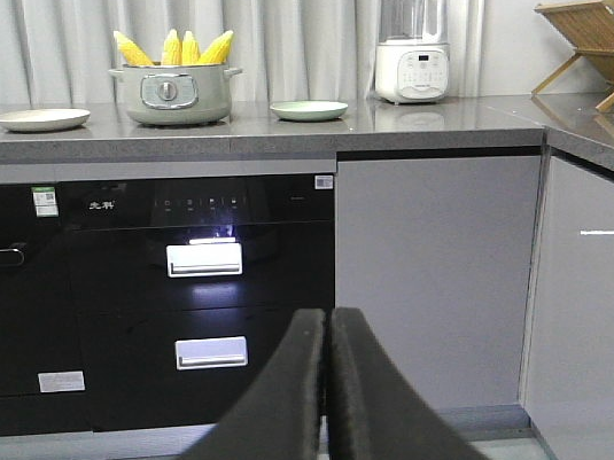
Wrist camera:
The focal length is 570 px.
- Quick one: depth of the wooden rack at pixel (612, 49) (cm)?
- 146.6 cm
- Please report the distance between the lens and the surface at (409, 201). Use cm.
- 124.6 cm
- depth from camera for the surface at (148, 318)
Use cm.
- 131.3 cm
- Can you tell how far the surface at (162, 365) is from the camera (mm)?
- 1357 mm
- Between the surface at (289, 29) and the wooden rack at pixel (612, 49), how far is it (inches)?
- 35.1 in
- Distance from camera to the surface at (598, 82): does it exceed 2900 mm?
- No
